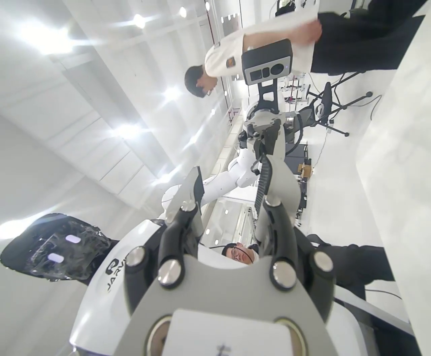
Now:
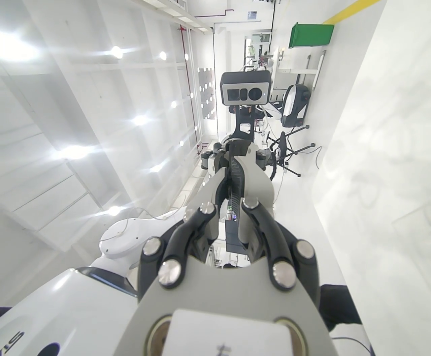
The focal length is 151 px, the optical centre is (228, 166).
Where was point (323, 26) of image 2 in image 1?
out of view
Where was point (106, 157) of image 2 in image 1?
[151, 133]
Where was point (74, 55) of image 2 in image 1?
[105, 36]
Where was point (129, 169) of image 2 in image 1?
[170, 142]
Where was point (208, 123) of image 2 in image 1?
[238, 85]
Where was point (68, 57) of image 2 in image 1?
[101, 39]
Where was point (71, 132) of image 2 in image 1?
[121, 114]
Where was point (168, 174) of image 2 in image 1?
[204, 143]
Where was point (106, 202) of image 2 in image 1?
[159, 172]
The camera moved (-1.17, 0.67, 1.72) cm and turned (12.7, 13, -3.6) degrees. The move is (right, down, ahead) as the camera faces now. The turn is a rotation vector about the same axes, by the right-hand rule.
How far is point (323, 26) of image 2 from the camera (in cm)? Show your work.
In image 1: out of view, so can't triangulate
Depth by eye ~ 184.6 cm
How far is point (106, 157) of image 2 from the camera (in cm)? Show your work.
In image 1: (151, 133)
Lens distortion: small
Corrected for the turn = (151, 133) rotated by (-12.7, -13, 3.6) degrees = (106, 158)
Shift in y = 158 - 157 = 1 px, too small to triangulate
Depth by eye ~ 313.0 cm
